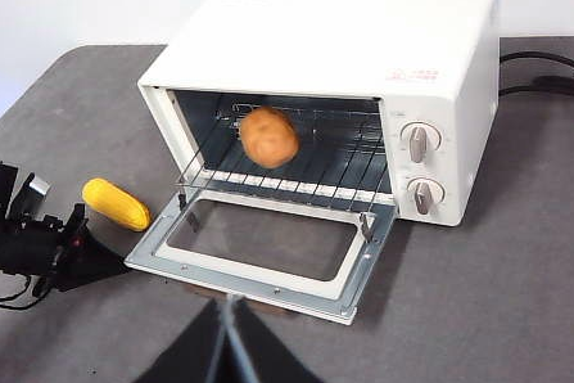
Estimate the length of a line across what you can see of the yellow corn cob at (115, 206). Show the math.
True size ~ 4.3 cm
Endpoints: (109, 218), (124, 191)
Apparent size = sqrt((124 - 109)**2 + (218 - 191)**2) = 31 px
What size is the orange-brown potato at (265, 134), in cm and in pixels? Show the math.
True size ~ 7.0 cm
Endpoints: (251, 112), (284, 162)
Apparent size = sqrt((284 - 251)**2 + (162 - 112)**2) = 60 px
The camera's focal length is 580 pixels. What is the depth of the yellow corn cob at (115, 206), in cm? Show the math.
Distance from the camera = focal length * true size / apparent size = 580 * 4.3 / 31 = 80.5 cm
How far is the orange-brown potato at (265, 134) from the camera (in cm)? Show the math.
Distance from the camera = focal length * true size / apparent size = 580 * 7.0 / 60 = 67.7 cm
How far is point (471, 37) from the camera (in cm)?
55.5
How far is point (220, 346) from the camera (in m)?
0.10
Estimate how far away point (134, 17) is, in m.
1.15
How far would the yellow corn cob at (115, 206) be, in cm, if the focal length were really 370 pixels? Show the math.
Distance from the camera = focal length * true size / apparent size = 370 * 4.3 / 31 = 51.3 cm
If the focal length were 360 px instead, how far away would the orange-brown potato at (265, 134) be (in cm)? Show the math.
Distance from the camera = focal length * true size / apparent size = 360 * 7.0 / 60 = 42.0 cm
